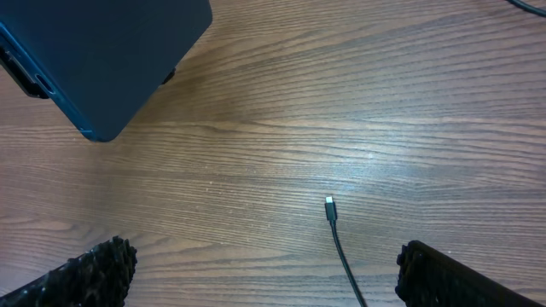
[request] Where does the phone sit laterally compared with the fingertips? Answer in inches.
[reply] 3 in to the left
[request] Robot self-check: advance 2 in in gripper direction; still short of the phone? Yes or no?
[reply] Yes
